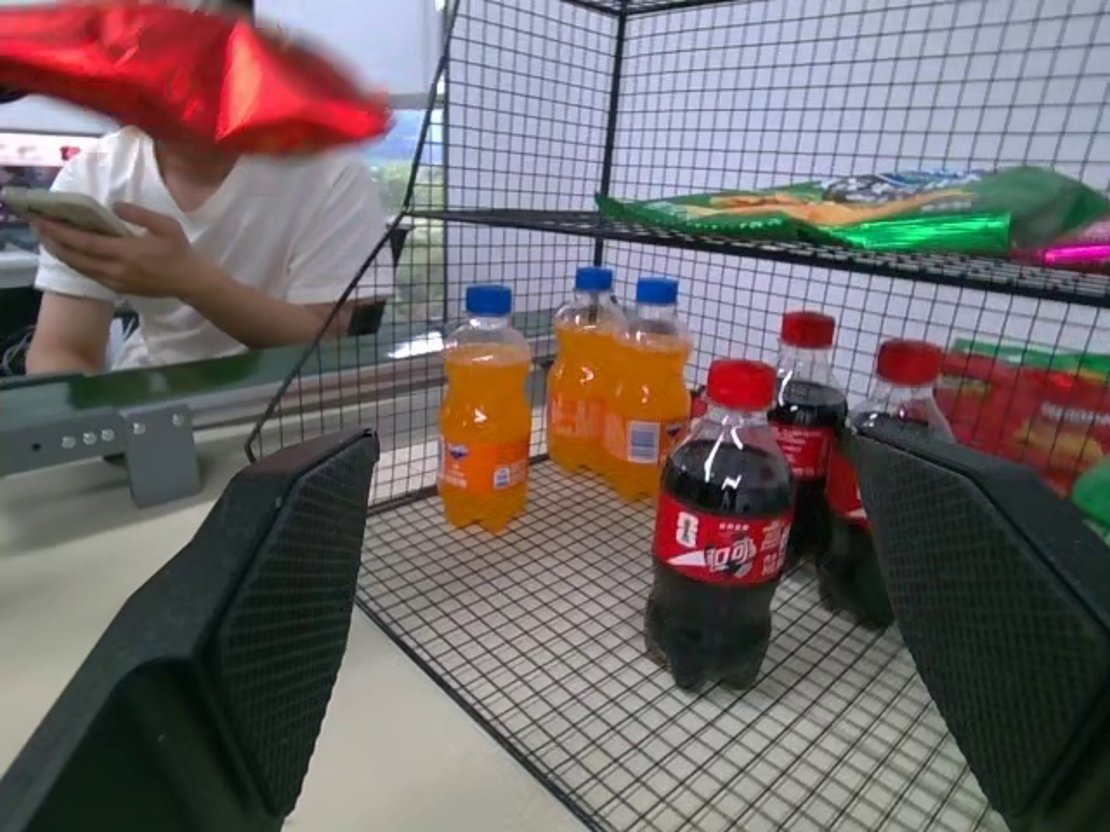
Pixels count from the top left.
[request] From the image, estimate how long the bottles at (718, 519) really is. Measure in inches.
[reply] 6.2 inches
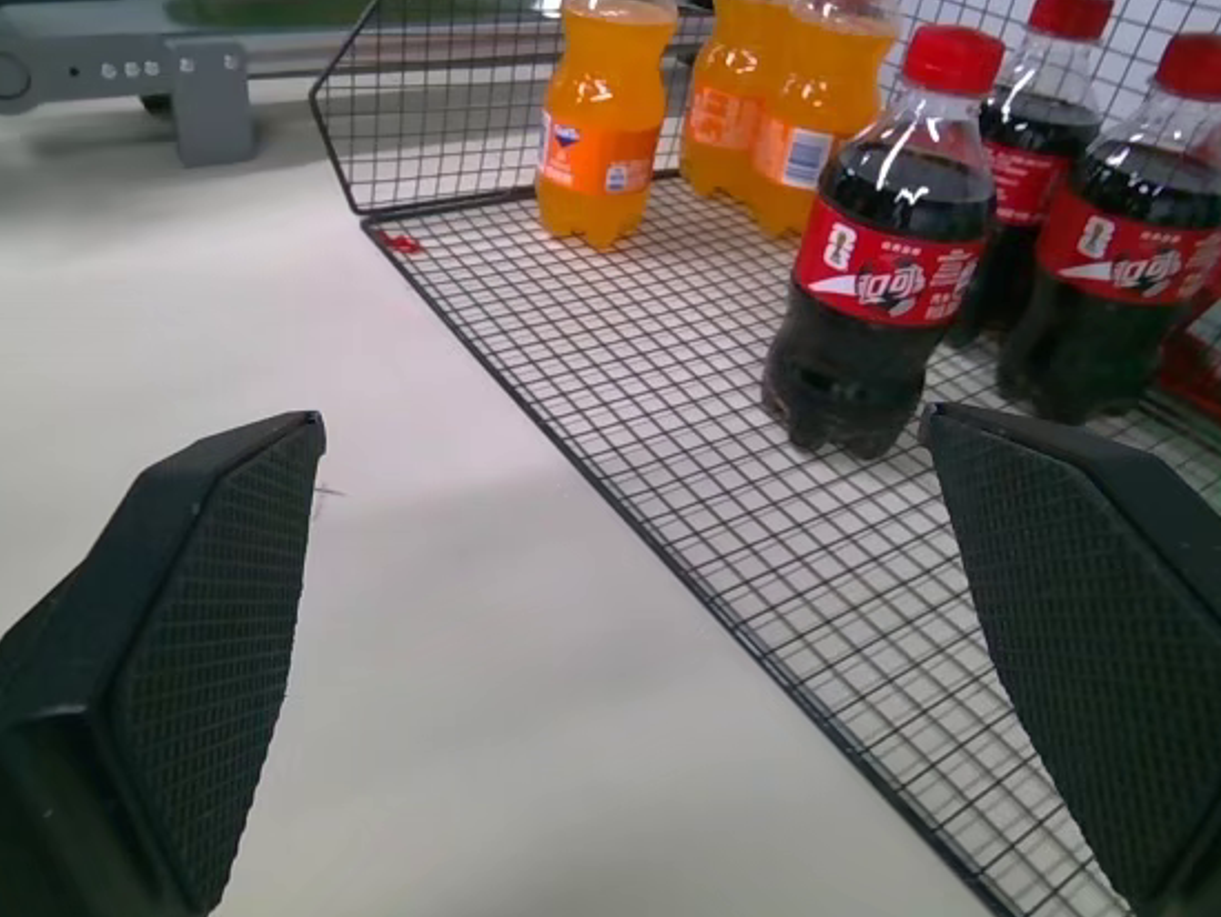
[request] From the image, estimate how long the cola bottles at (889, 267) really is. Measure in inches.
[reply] 6.2 inches
